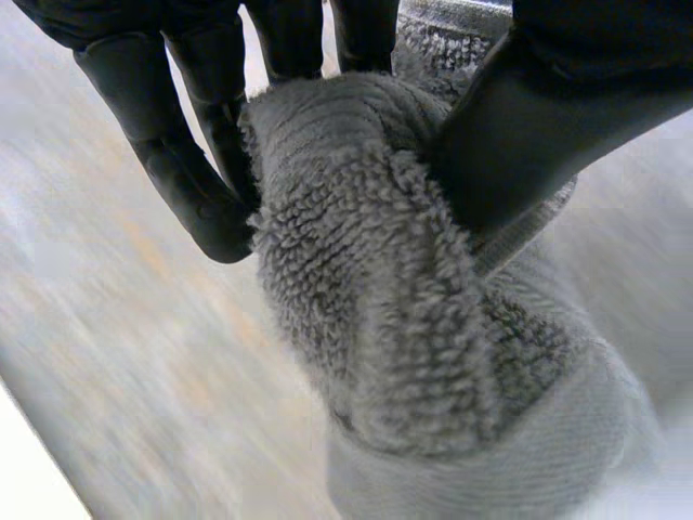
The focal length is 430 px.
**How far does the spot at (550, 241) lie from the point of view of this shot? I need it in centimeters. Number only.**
58.0

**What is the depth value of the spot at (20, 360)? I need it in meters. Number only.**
0.511

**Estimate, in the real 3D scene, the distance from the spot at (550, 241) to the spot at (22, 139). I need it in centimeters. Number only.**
71.0

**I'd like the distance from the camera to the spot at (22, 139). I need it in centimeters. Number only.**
54.3

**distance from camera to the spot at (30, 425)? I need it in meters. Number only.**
0.494

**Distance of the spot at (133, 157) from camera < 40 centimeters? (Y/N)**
N

